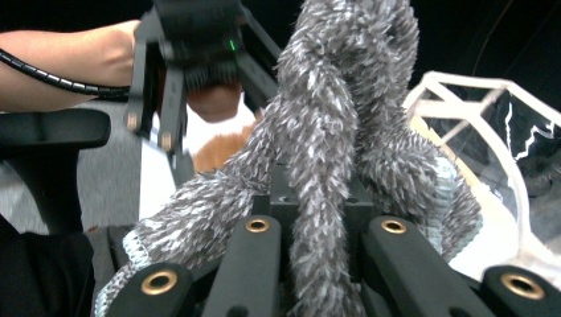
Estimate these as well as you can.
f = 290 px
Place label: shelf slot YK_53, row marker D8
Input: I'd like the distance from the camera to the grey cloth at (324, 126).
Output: 8.4 centimeters
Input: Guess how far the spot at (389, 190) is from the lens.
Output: 10.0 centimeters
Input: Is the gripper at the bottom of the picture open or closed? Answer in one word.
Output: Closed
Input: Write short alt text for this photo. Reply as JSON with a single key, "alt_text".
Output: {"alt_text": "Wrist camera view of black gripper fingers at a fluffy grey cloth, with a person's arm and another black device behind."}
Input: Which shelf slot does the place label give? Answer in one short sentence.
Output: The label gives shelf slot YK_53.
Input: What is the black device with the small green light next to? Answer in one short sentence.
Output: It is next to the fluffy grey cloth.
